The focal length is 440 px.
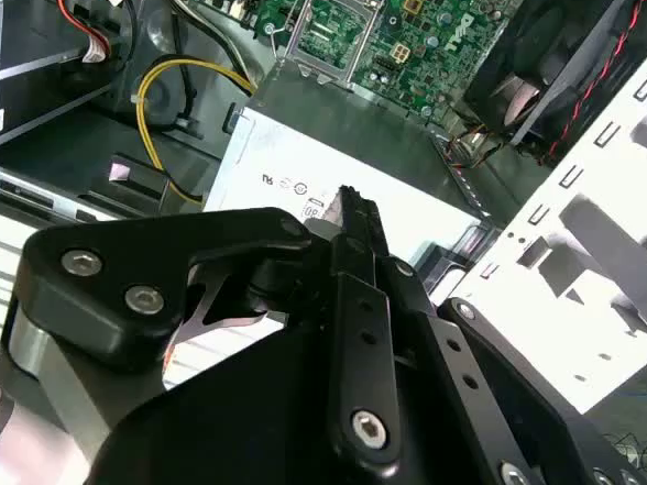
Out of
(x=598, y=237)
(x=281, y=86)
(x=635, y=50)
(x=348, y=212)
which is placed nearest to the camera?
(x=348, y=212)

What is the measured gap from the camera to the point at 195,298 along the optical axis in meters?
0.097

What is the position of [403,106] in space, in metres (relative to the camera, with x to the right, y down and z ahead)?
(0.062, -0.107, 0.340)

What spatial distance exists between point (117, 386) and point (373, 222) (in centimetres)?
9.8

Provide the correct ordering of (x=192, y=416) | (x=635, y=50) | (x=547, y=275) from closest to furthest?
1. (x=192, y=416)
2. (x=635, y=50)
3. (x=547, y=275)

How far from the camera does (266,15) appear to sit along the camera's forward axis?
1.010 ft

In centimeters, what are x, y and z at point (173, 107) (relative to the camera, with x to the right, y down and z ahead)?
(-12.3, -11.1, 35.3)

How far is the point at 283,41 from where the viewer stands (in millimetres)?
319

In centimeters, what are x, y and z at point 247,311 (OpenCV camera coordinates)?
(-1.9, 1.8, 11.0)

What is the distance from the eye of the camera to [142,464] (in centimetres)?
5.3

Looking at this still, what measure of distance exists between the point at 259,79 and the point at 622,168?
1.023ft

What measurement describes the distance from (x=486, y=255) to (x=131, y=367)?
190 mm

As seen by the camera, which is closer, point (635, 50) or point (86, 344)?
point (86, 344)

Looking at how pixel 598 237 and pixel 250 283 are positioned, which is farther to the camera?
pixel 598 237

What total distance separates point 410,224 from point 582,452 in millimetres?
157

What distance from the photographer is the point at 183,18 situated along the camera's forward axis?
0.310 metres

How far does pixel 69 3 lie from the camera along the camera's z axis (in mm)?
311

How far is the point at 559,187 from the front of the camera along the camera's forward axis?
20.1 centimetres

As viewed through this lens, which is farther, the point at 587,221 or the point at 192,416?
the point at 587,221

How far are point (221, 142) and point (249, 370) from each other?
0.321 metres

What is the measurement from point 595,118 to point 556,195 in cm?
3.6

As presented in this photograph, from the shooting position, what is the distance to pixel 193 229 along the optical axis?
0.097 meters

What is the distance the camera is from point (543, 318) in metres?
0.466
